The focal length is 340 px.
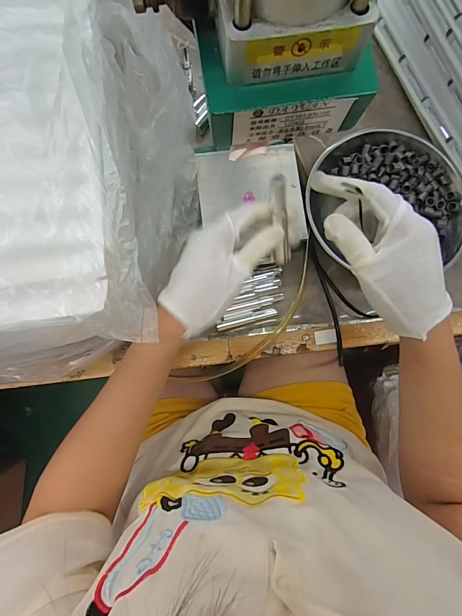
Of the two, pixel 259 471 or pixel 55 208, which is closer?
pixel 55 208

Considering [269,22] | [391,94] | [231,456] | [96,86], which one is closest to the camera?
[269,22]

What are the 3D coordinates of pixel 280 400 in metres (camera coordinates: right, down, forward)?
(0.074, 0.139, 0.507)

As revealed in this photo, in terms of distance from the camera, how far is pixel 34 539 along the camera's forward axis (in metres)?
0.29

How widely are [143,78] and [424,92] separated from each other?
0.36m

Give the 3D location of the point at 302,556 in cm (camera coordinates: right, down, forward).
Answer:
(4.7, 16.3, 22.2)

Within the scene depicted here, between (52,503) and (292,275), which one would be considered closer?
(52,503)

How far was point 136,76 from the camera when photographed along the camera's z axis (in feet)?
1.20

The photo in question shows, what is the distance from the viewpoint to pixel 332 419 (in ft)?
1.62

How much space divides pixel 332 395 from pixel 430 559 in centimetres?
26.5

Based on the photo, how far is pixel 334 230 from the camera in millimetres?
270

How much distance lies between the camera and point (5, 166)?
23.6 centimetres

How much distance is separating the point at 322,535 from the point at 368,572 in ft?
0.11

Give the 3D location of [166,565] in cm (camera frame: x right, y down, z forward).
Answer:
(-4.3, 17.1, 22.5)

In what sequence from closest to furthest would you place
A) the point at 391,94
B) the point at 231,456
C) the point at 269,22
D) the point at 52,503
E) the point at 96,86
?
1. the point at 269,22
2. the point at 96,86
3. the point at 52,503
4. the point at 231,456
5. the point at 391,94

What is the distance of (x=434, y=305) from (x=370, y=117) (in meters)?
0.34

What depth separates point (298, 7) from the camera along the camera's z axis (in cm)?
14.9

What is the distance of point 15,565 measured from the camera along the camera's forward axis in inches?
10.53

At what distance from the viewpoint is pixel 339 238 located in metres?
0.27

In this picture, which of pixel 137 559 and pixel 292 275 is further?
pixel 292 275

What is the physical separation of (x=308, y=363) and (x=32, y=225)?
419 millimetres

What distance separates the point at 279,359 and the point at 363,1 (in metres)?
0.45

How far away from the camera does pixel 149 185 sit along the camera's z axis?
1.104 feet
